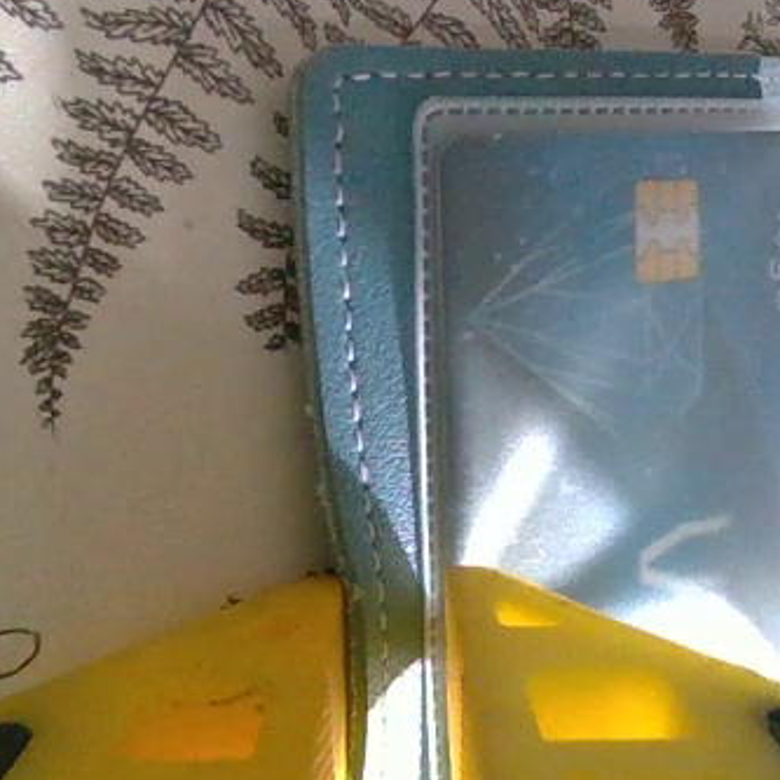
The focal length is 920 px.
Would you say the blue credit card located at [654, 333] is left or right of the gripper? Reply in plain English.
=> My answer: right.
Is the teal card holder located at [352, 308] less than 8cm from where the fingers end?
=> Yes
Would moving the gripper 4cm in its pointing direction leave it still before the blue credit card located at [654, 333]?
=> No
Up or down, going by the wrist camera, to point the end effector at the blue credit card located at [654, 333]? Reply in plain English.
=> It has to go up to point at the blue credit card located at [654, 333].
